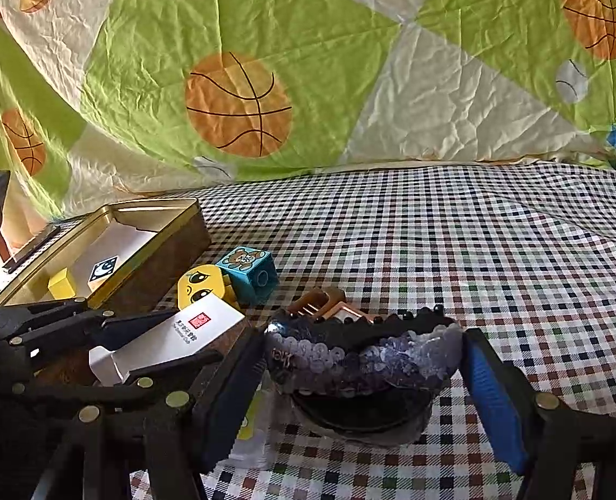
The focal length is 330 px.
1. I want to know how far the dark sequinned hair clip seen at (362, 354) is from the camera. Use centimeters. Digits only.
10.3
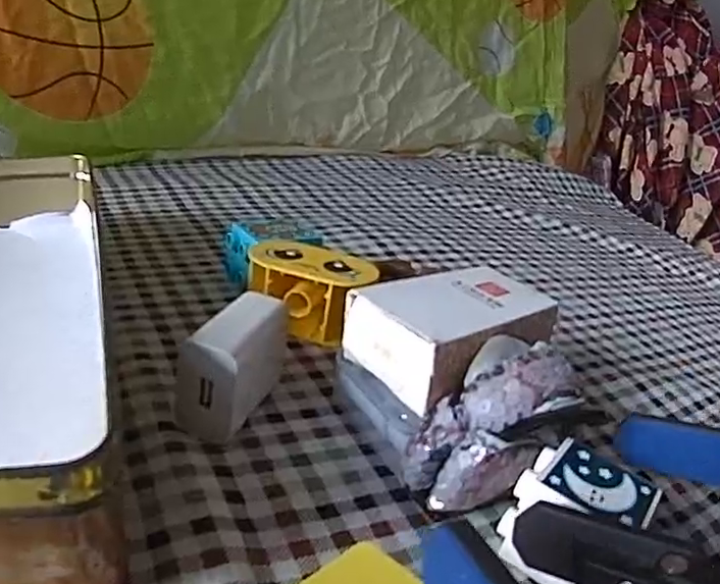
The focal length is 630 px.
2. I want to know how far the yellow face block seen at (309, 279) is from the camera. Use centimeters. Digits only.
27.9
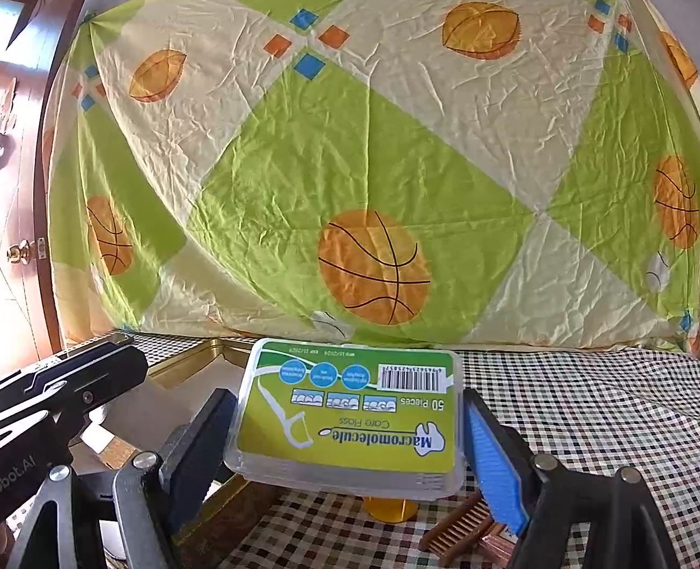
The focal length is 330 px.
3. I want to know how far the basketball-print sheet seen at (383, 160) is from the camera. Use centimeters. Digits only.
42.0
